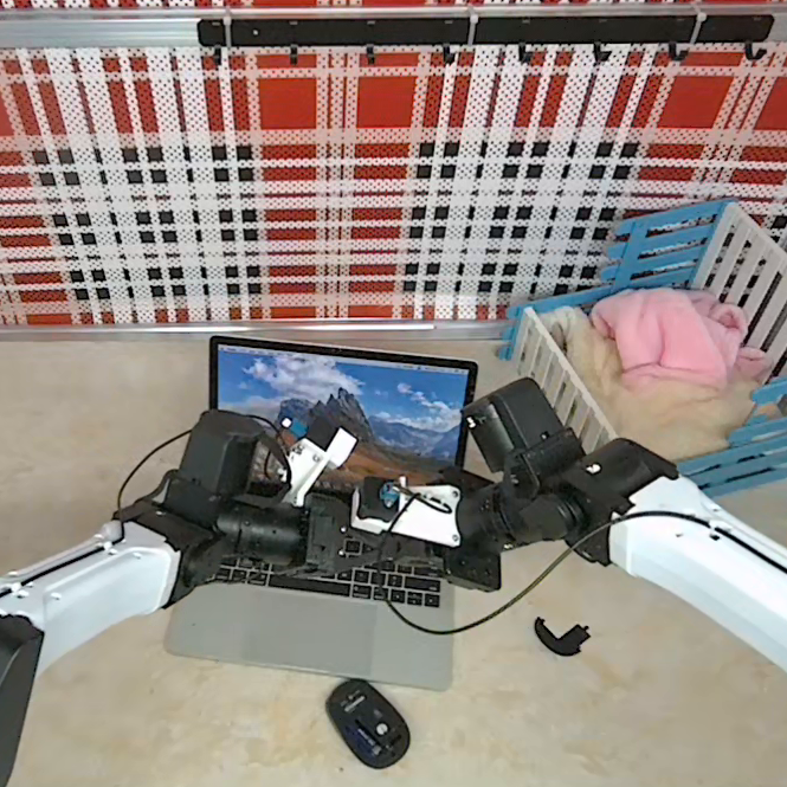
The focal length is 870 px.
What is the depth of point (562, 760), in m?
0.86
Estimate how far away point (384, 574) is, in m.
0.98
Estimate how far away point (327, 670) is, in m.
0.91
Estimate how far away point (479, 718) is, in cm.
88.7
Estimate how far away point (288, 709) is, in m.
0.89
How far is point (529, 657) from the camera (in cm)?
93.4
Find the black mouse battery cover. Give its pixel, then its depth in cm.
(568, 643), 93.7 cm
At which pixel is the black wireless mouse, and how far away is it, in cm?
(371, 723), 85.2 cm
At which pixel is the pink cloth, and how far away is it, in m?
(692, 336), 1.026 m
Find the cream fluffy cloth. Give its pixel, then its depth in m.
(684, 423), 1.026 m
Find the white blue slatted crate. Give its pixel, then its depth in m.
(695, 337), 1.025 m
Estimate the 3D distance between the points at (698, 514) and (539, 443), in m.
0.13
